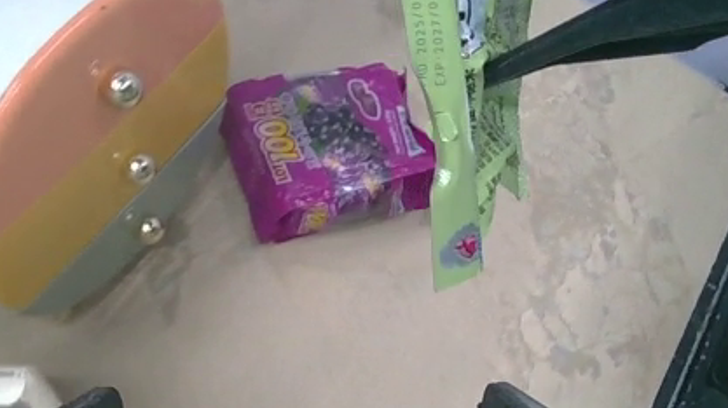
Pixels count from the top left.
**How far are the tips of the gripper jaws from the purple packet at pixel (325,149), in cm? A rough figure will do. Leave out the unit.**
42

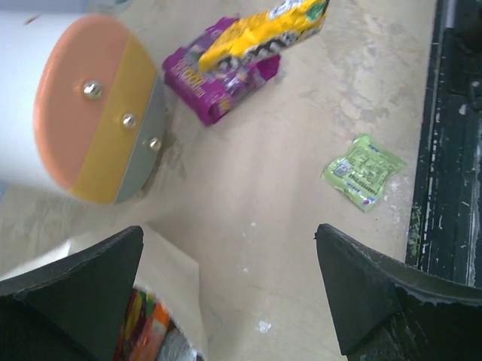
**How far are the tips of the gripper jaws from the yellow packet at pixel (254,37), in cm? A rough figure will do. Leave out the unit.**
16

